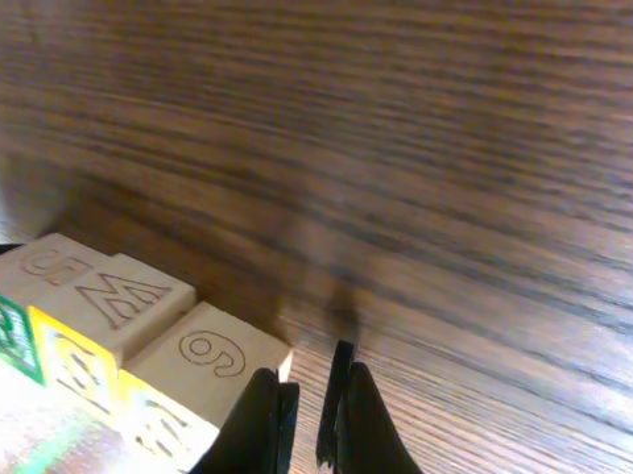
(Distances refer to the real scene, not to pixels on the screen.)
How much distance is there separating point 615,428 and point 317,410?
0.066m

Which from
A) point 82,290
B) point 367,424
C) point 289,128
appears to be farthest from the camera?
point 82,290

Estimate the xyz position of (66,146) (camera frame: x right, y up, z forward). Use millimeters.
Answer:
(-72, 26, 118)

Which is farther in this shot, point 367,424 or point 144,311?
point 144,311

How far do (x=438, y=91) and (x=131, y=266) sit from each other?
94 mm

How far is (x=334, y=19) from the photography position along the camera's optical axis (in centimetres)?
7.4

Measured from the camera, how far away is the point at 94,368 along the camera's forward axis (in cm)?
9.9

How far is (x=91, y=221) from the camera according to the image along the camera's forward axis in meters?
0.127

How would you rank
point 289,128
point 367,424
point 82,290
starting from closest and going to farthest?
point 367,424 → point 289,128 → point 82,290

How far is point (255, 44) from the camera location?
0.270 ft

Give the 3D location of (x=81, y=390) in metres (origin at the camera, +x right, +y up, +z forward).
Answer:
(-0.061, -0.040, 0.107)

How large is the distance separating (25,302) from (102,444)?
0.122 meters

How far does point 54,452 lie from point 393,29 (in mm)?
268

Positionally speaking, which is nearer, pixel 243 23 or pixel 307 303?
pixel 243 23

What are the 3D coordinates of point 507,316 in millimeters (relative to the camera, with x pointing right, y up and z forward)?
(36, -15, 83)

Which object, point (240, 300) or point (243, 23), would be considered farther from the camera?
point (240, 300)

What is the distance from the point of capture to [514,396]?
0.090 m

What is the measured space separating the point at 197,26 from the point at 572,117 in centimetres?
7.0

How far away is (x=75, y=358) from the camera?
0.101m

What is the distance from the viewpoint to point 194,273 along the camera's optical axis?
116mm

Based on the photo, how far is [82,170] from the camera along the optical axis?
0.391 ft

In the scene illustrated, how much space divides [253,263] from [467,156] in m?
0.055

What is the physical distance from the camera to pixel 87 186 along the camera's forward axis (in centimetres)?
12.1
